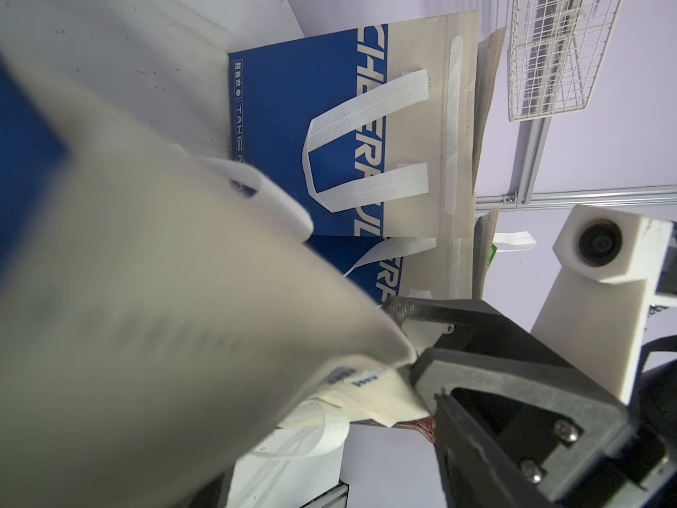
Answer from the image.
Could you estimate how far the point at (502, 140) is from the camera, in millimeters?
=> 632 mm.
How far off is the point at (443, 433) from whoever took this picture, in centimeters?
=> 8.8 cm.
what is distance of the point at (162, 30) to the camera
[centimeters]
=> 27.2 cm.
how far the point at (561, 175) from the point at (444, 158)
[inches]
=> 24.1 in.
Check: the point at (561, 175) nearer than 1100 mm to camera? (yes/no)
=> Yes.
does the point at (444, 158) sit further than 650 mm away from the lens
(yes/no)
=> No.
